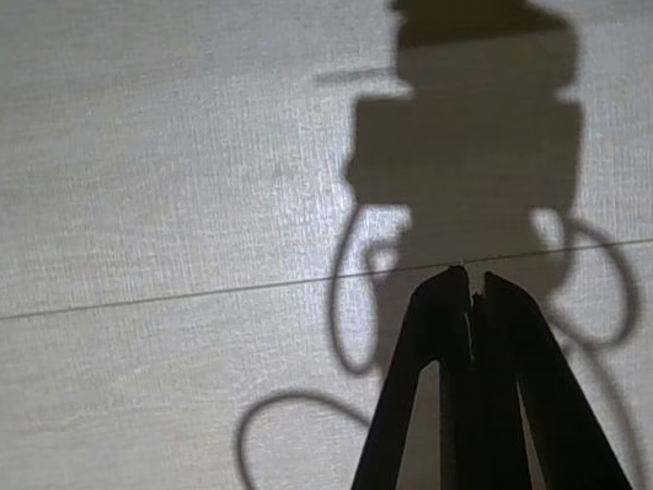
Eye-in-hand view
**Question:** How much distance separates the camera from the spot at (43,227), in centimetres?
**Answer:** Approx. 51.0 cm

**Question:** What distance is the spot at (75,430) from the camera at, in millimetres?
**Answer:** Approx. 528 mm

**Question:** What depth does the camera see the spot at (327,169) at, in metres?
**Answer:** Approx. 0.487 m

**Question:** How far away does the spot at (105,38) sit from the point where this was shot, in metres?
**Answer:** Approx. 0.489 m

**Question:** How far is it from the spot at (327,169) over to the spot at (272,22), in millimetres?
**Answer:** Approx. 87 mm

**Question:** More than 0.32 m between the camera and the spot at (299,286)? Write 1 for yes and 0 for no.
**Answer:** 1

